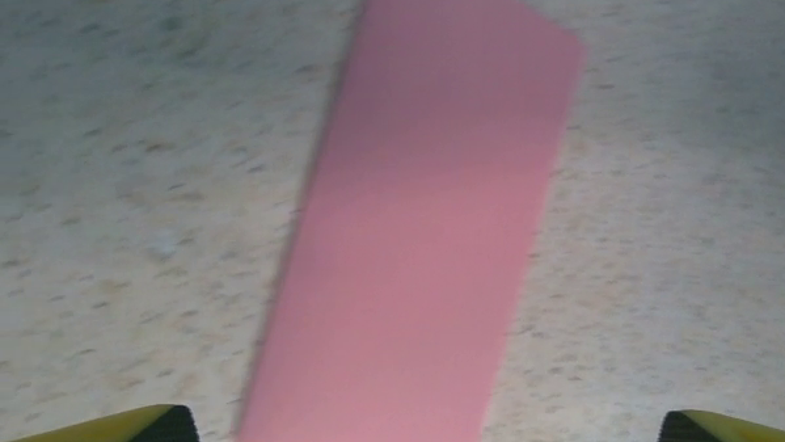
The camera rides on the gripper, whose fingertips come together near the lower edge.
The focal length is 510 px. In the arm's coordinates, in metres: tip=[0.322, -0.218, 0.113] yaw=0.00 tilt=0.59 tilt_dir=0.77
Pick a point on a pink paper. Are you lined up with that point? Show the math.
Pink paper: pixel (395, 311)
Going straight down, the gripper lands at: (306, 320)
Gap right in the image ≈ 0.035 m
Gap up in the image ≈ 0.000 m
Image right, in the arm's axes = (cos(yaw), sin(yaw)) = (cos(0.00), sin(0.00)) = (1.000, 0.000)
Image up, in the arm's axes = (-sin(yaw), cos(yaw)) = (0.000, 1.000)
Move = gap right × image right + gap up × image up = 0.035 × (1.000, 0.000) + 0.000 × (0.000, 1.000) = (0.035, 0.000) m
Target = tip + move = (0.322, -0.218) + (0.035, 0.000) = (0.357, -0.218) m
Distance to move = √(0.035² + 0.000²) = 0.035 m
Lined up (within 0.02 m)? 0.035 ≥ 0.02, so no
